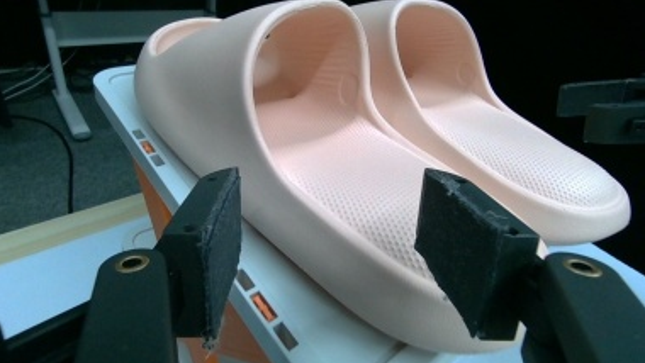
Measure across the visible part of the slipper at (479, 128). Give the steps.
Real span ~ 16.6 cm
Endpoints: (364, 4), (585, 241)
Apparent span = sqrt((585 - 364)**2 + (241 - 4)**2) = 324 px
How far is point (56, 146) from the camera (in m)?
1.451
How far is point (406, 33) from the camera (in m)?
0.251
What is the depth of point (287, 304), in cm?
13.4
